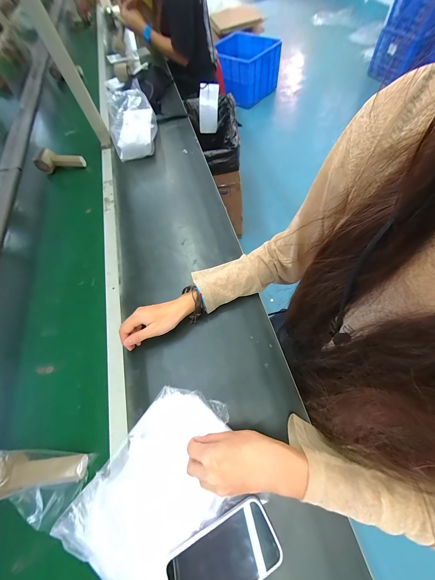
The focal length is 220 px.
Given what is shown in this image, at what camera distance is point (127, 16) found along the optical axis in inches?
33.54

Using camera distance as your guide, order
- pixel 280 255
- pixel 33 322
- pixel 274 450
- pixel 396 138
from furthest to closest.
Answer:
pixel 33 322, pixel 280 255, pixel 274 450, pixel 396 138

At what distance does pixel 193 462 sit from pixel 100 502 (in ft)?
0.511

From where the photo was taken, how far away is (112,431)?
1.217 feet

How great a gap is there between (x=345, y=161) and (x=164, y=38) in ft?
4.245

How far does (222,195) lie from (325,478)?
3.747 ft

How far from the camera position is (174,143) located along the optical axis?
72.0 cm

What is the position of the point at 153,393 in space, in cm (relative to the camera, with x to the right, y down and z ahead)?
(-11.8, 19.0, 39.6)

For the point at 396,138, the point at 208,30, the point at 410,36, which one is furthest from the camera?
the point at 410,36

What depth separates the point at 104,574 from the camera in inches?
10.99

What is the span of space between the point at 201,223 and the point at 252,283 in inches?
9.72

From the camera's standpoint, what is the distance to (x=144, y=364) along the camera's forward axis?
41.7 centimetres

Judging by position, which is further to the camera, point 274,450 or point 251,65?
point 251,65

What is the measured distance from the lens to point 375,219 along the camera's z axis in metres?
0.183

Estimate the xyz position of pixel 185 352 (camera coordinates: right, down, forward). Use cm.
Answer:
(-6.4, 12.4, 43.0)

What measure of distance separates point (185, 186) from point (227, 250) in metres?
0.269

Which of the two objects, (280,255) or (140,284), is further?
(140,284)

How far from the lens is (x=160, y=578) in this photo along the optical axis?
28.3 centimetres

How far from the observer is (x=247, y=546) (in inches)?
11.63

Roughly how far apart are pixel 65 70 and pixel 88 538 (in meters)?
0.914

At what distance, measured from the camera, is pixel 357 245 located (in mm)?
205

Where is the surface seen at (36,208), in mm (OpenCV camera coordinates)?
(-998, -449, 1193)

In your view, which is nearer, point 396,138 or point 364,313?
point 396,138
